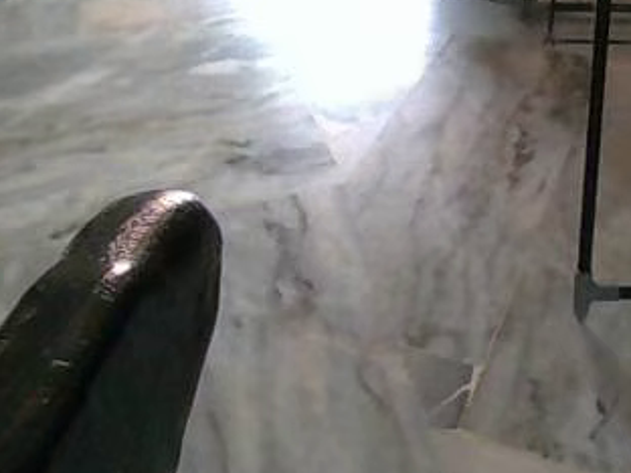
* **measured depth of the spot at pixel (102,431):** 7.1 centimeters.
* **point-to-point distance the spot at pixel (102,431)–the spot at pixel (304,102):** 138.4 centimeters.
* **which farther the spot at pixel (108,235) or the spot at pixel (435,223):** The spot at pixel (435,223).
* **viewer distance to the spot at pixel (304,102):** 143.3 centimeters.
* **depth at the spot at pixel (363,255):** 115.0 centimeters.
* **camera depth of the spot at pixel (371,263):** 113.9 centimeters.
